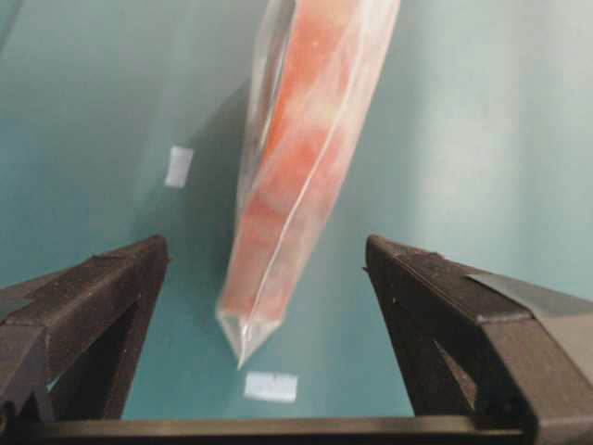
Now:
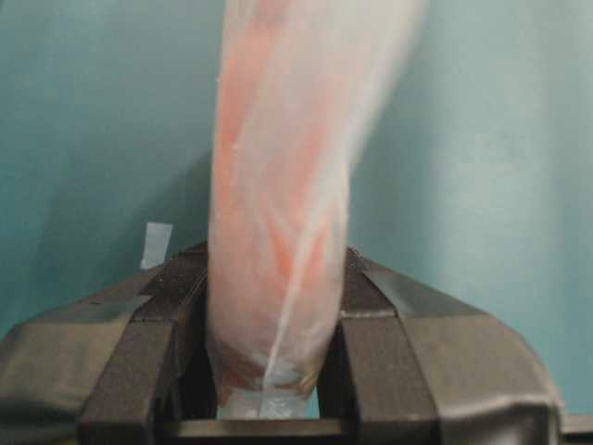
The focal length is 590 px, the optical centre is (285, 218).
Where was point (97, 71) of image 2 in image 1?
[143, 23]
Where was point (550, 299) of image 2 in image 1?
[511, 241]
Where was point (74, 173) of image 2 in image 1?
[120, 106]
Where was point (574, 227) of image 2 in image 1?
[534, 184]
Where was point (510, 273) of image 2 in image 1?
[479, 217]
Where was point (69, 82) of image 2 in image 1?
[118, 30]
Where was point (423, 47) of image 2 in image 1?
[419, 28]
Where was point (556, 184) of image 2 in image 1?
[522, 148]
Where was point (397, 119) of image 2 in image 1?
[394, 85]
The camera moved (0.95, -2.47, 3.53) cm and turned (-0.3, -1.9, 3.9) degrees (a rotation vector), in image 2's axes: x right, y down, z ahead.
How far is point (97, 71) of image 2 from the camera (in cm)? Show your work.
Match in image 1: (143, 23)
Lens distortion: small
Corrected for the turn = (143, 23) rotated by (0.3, 1.9, -3.9) degrees = (150, 30)
Shift in x = 150 - 97 = 53 px
Pixels from centre = 150 - 285 = -135 px
Depth = (focal length · move right - pixels from centre · move ahead) / shift = (590 · 0.95 - (-135) · 3.53) / 53 = (560.5 - (-476.55)) / 53 = 1037.05 / 53 = 19.6 cm
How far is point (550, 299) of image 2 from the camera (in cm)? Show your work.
Match in image 1: (511, 241)
Lens distortion: small
Corrected for the turn = (511, 241) rotated by (0.3, 1.9, -3.9) degrees = (535, 222)
Shift in y = 222 - 299 = -77 px
Pixels from centre = 222 - 218 = 4 px
Depth = (focal length · move down - pixels from centre · move ahead) / shift = (590 · (-2.47) - 4 · 3.53) / (-77) = (-1457.3 - 14.12) / (-77) = -1471.42 / (-77) = 19.1 cm
